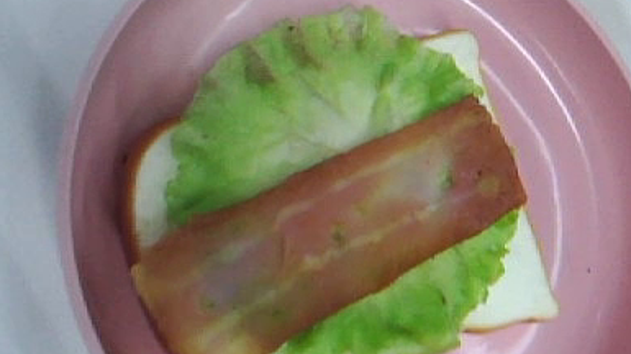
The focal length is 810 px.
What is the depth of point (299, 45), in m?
0.25
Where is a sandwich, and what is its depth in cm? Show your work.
Pixel: (325, 222)
Edge pixels: (131, 263), (506, 144)
Size in the image = √((506 - 131)² + (263 - 144)²) = 393 px
Real size ≈ 12.5 cm
Depth = focal length × real size / size in the image = 810 × 12.5 / 393 = 25.8 cm
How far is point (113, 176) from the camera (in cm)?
24.3
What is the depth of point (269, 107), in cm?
24.9
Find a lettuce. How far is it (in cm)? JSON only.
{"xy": [328, 82], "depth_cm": 25.7}
